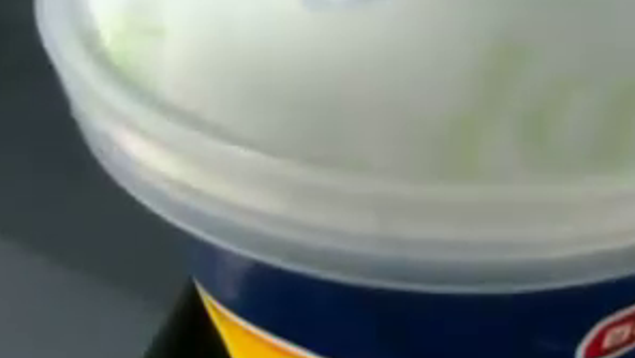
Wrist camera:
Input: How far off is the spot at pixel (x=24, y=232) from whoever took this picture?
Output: That's 0.311 m.
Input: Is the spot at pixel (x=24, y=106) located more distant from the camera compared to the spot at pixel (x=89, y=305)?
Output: Yes
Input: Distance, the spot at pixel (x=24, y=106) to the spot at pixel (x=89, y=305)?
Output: Just about 0.130 m.
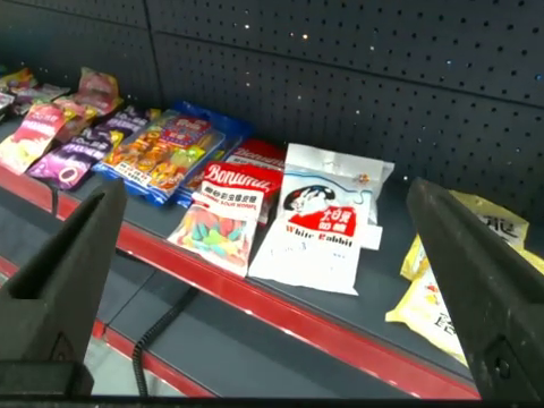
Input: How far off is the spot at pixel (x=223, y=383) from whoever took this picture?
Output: That's 0.770 m.
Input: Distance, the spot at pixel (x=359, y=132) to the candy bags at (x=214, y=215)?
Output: Just about 0.278 m.
